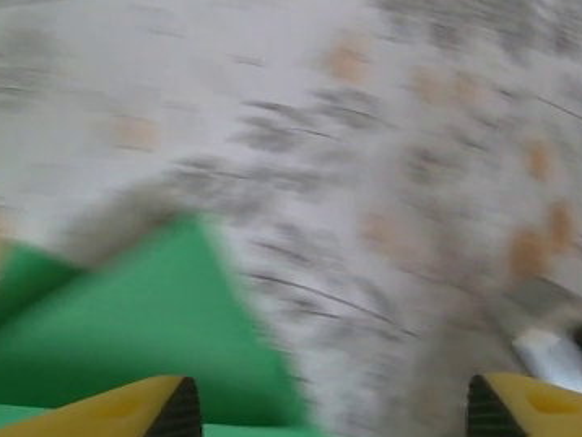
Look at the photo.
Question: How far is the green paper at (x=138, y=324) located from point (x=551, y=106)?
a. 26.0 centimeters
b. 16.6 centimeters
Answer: a

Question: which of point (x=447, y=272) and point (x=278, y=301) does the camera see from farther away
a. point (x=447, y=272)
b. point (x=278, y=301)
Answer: a

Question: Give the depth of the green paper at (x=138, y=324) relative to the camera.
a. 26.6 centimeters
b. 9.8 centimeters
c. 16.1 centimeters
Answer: c

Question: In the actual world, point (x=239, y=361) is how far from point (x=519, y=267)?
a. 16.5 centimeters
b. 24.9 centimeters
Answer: a

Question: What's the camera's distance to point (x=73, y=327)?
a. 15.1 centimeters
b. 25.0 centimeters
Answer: a

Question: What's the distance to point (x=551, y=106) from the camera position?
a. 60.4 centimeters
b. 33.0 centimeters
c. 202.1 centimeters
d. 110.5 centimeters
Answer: b

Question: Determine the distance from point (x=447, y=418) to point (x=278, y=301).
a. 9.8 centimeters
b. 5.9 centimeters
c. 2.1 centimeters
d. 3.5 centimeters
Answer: a

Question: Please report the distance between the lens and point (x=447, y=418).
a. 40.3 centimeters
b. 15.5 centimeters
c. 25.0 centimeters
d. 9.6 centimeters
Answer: c

